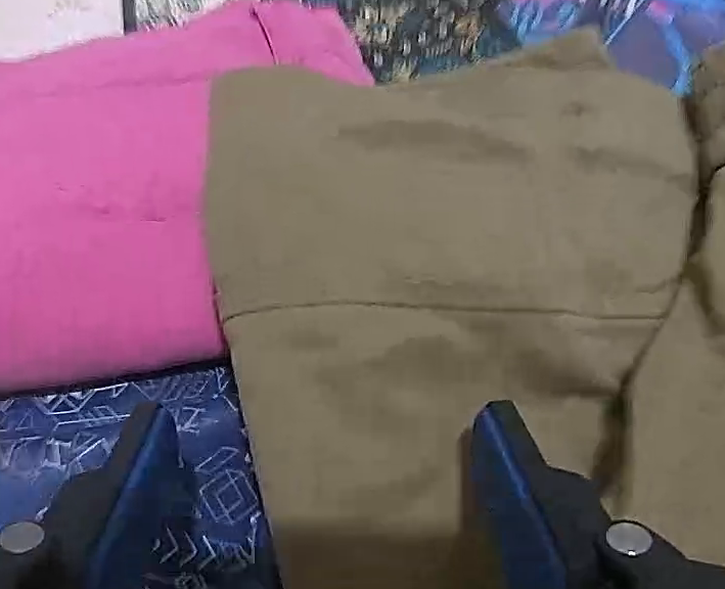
which is deeper the olive pants at x=527, y=314 or the surface at x=24, y=70
Answer in a sentence.
Answer:
The surface at x=24, y=70 sits farther back.
